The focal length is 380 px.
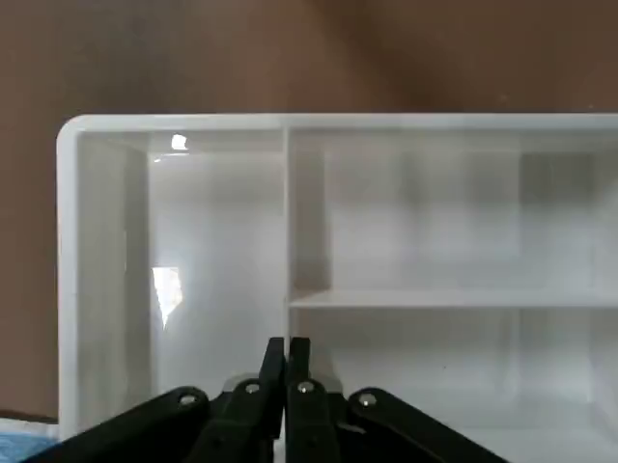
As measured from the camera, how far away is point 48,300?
1.072ft

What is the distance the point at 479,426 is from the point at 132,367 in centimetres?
16.5

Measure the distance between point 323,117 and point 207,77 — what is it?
9.78 inches

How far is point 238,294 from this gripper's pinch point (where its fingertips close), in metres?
0.038

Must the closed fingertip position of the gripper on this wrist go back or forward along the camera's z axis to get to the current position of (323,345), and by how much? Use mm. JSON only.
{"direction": "forward", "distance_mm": 21}

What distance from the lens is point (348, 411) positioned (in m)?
0.104

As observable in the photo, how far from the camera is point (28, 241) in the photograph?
1.077ft

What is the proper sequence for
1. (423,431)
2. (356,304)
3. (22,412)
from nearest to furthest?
(423,431), (356,304), (22,412)

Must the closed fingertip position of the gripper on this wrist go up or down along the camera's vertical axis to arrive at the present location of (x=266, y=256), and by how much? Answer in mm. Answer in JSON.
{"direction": "up", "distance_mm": 42}

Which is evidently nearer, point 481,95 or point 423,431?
point 423,431

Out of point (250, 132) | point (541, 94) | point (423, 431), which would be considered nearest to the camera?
point (423, 431)

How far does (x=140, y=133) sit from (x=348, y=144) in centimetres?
8.5

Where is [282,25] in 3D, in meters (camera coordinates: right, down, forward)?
(-0.027, -0.201, 0.353)

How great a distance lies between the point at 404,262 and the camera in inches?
7.02

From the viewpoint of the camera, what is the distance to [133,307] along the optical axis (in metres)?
0.165

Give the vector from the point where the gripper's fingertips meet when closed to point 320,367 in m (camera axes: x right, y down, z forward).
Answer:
(0.013, 0.011, 0.021)

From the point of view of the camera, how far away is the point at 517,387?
0.181 metres

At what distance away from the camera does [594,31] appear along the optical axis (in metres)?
0.371

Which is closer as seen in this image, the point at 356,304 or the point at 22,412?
the point at 356,304

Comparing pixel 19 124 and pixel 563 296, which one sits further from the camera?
pixel 19 124

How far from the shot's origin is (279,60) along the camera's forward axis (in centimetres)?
35.1

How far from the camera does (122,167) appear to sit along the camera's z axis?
16.1 cm

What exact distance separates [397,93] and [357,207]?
0.226 meters

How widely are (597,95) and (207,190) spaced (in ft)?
1.322

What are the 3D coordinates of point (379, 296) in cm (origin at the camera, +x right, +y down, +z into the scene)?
(3.2, 2.8, 17.4)

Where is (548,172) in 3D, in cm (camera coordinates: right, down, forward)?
(11.3, -3.1, 17.7)

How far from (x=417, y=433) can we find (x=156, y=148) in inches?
5.74
